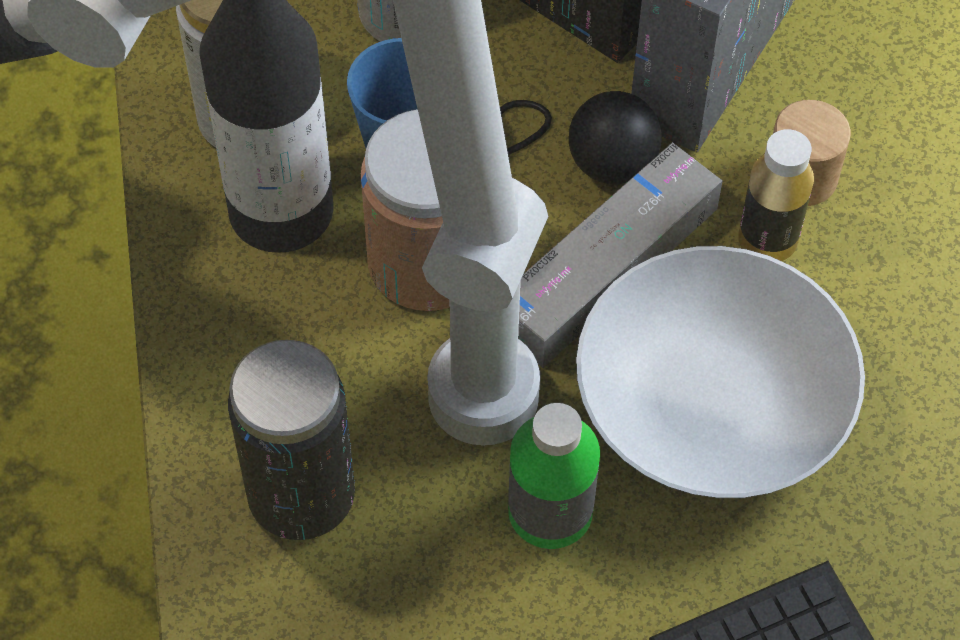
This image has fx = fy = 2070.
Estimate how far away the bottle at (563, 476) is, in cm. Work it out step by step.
Physical size ≈ 5.5 cm
Edges: (509, 473), (596, 478)
Size in the image = sqrt((596 - 509)^2 + (478 - 473)^2) = 87 px
Distance from the camera = focal length * physical size / size in the image = 2070 * 5.5 / 87 = 130.9 cm
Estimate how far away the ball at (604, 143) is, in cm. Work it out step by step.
Physical size ≈ 6.6 cm
Edges: (578, 166), (648, 105)
Size in the image = sqrt((648 - 578)^2 + (166 - 105)^2) = 93 px
Distance from the camera = focal length * physical size / size in the image = 2070 * 6.6 / 93 = 146.9 cm
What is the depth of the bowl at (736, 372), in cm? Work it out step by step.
Physical size ≈ 19.1 cm
Edges: (577, 372), (863, 372)
Size in the image = 863 - 577 = 286 px
Distance from the camera = focal length * physical size / size in the image = 2070 * 19.1 / 286 = 138.2 cm
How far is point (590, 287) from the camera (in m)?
1.42
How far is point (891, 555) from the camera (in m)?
1.36
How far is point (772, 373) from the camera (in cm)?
142.4
